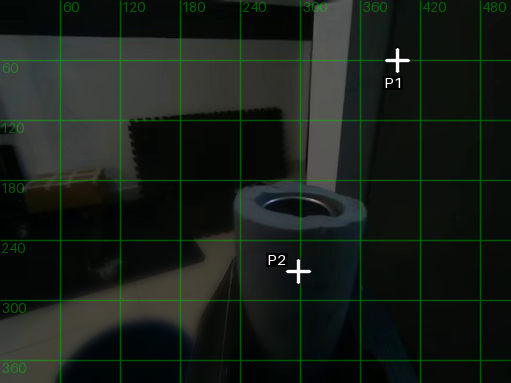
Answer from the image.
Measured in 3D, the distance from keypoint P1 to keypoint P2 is 0.802 meters.
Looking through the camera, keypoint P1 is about 0.730 meters away.
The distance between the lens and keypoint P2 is 0.058 meters.
